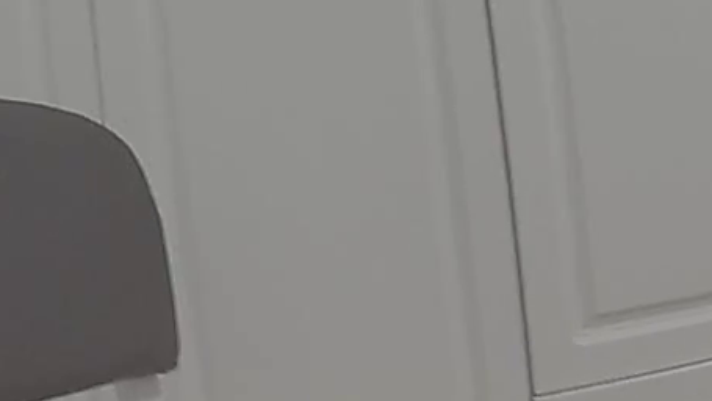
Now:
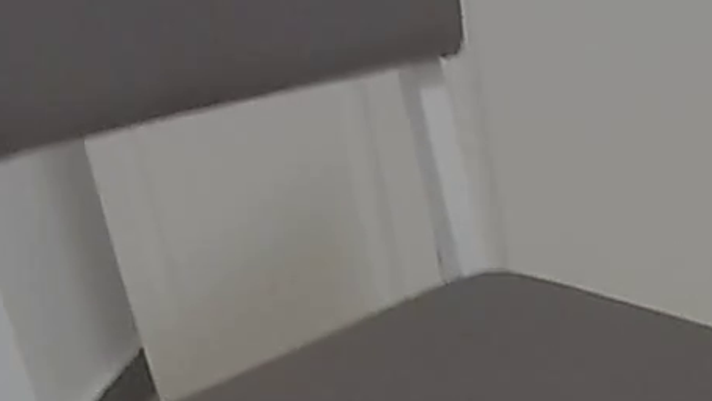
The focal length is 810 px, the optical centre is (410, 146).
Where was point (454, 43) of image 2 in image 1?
[170, 360]
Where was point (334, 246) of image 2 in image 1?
out of view
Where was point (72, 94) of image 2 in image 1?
out of view
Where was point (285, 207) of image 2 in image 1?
out of view
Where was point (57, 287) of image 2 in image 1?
out of view
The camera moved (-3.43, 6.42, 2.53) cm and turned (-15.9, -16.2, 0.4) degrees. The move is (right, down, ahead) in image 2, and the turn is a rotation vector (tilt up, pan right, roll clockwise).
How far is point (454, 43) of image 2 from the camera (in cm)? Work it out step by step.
Match in image 1: (170, 360)
Lens distortion: too large to triangulate
Depth ≈ 58.2 cm
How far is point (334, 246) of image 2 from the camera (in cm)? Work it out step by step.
Match in image 1: out of view, so can't triangulate
Depth ≈ 89.7 cm
